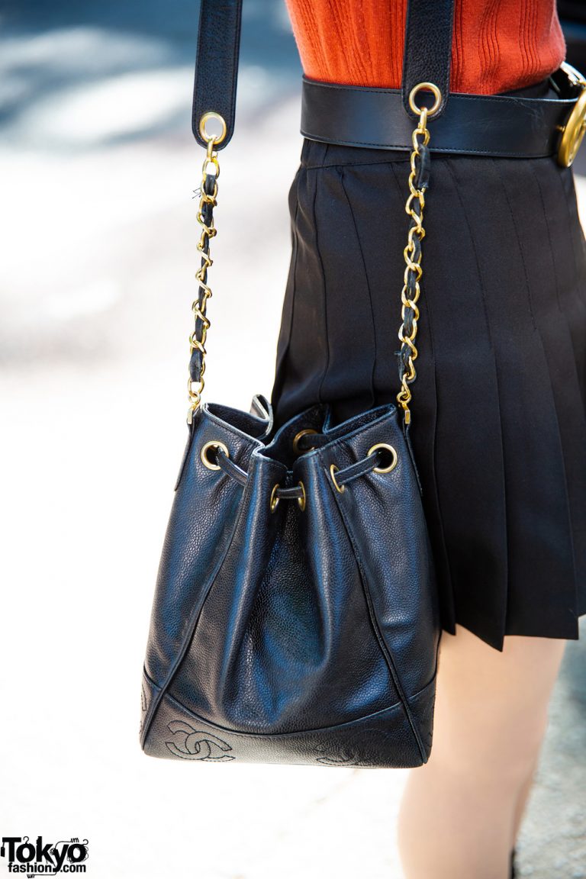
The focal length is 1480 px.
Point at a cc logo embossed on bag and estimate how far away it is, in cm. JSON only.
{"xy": [197, 744], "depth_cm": 105.3}
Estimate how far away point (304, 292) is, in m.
1.08
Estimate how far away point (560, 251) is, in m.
1.07
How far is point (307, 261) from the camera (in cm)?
106.7
